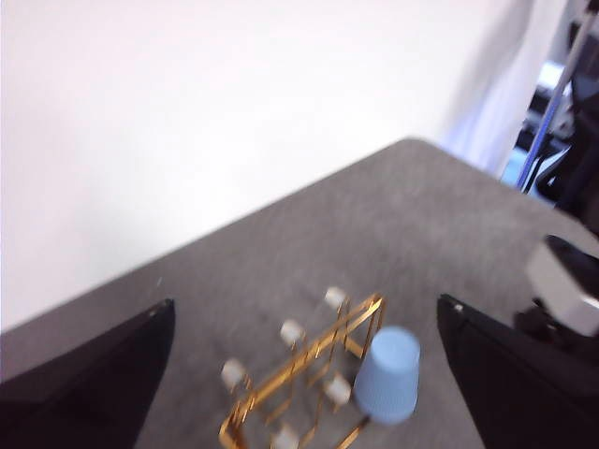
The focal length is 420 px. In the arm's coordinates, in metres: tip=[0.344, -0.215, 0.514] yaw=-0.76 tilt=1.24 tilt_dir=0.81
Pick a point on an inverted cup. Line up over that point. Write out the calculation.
Inverted cup: at (387, 376)
Going straight down, the gripper lands: below the picture
Gap right in the picture ≈ 0.092 m
Gap up in the picture ≈ 0.185 m
Picture right, in the arm's axes = (cos(yaw), sin(yaw)) = (cos(-0.76), sin(-0.76)) = (0.725, -0.689)
Picture up, in the arm's axes = (-sin(yaw), cos(yaw)) = (0.689, 0.725)
Move = gap right × picture right + gap up × picture up = 0.092 × (0.725, -0.689) + 0.185 × (0.689, 0.725) = (0.194, 0.071) m
Goal = tip + move = (0.344, -0.215) + (0.194, 0.071) = (0.538, -0.144) m
Length of the move = √(0.194² + 0.071²) = 0.207 m
Lined up before moving (within 0.02 m)? 0.207 ≥ 0.02, so no
